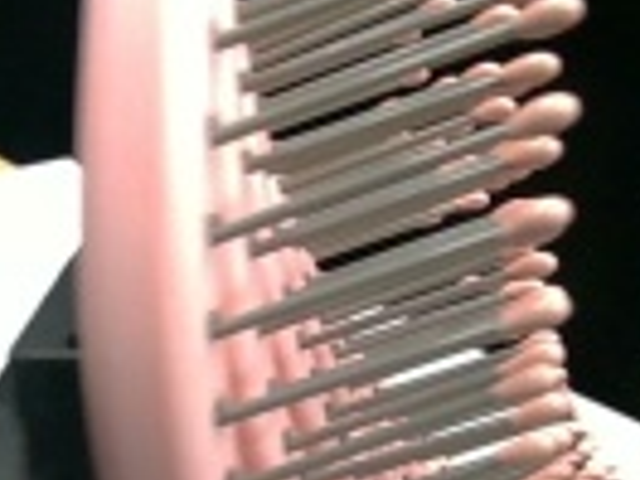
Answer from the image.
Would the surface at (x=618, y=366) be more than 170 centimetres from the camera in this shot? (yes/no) No.
